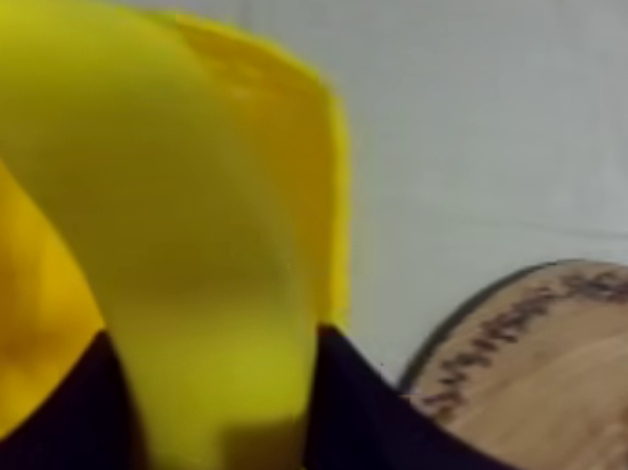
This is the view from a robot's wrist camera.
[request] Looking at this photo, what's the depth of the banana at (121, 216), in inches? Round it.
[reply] Around 4 inches
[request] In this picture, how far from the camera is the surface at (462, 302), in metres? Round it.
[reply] Around 0.44 metres
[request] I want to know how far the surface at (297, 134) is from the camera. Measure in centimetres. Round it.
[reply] Around 34 centimetres
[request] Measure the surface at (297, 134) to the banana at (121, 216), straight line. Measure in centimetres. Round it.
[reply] Around 24 centimetres
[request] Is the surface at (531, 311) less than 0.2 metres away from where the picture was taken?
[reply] No
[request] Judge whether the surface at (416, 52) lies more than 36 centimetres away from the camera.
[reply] Yes
